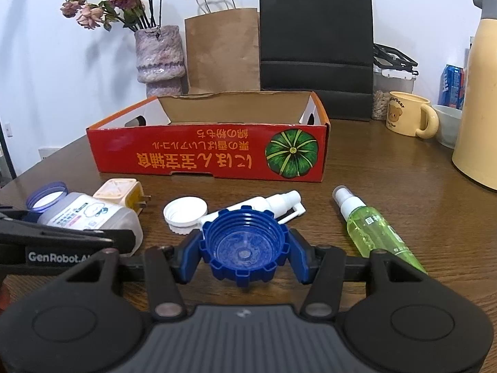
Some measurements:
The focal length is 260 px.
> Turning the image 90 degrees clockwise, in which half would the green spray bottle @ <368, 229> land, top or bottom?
bottom
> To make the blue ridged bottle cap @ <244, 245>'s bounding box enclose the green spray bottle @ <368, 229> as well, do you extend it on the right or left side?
right
